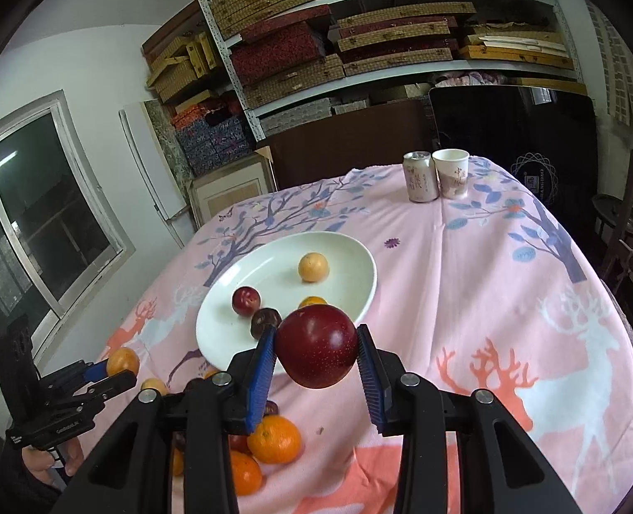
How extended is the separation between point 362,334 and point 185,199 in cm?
176.5

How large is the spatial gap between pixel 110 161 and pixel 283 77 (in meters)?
1.07

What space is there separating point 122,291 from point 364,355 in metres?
1.48

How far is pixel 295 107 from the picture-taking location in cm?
117.7

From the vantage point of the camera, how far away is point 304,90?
1.08 meters

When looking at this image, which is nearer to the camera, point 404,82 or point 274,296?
point 274,296

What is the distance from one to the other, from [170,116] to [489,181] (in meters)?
1.86

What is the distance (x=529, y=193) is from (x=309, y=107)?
1138 millimetres

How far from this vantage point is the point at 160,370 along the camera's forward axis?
311 millimetres

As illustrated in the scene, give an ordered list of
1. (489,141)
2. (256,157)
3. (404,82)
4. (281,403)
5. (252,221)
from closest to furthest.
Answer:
(281,403), (252,221), (489,141), (404,82), (256,157)

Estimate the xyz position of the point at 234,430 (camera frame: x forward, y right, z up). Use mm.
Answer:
(60, -25, -52)

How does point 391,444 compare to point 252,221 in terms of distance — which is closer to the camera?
point 391,444

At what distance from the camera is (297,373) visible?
104mm

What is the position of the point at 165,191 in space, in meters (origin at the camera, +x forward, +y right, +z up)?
(1.406, -0.972, 0.431)

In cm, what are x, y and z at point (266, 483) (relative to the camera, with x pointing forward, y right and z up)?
(15.2, -4.4, -19.4)

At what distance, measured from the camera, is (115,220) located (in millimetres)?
1110

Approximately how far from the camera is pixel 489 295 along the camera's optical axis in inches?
9.10

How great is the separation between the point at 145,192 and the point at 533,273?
1728mm

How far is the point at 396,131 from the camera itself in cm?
106.7

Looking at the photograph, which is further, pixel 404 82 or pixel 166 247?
pixel 166 247

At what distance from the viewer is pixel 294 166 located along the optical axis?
1.30m

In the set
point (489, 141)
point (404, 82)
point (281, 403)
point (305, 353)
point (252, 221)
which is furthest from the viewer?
point (404, 82)

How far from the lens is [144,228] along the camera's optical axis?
127.5 cm
